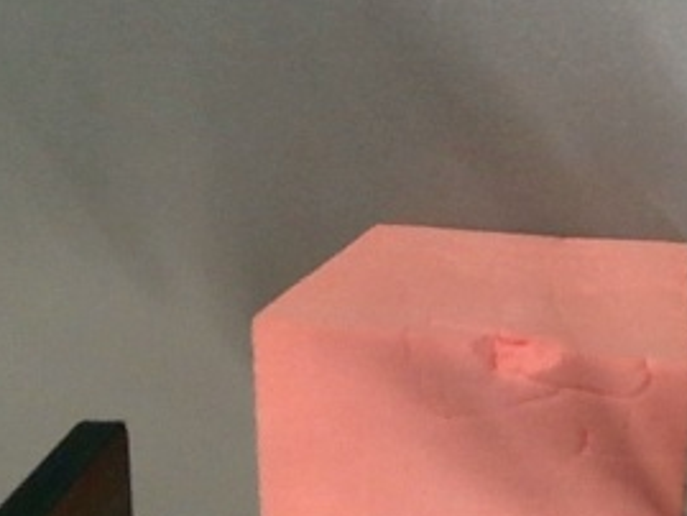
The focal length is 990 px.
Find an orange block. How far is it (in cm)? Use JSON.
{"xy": [473, 397], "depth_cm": 13.1}
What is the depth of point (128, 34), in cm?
20.2
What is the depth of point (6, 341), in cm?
21.7
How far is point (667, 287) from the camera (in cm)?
15.9
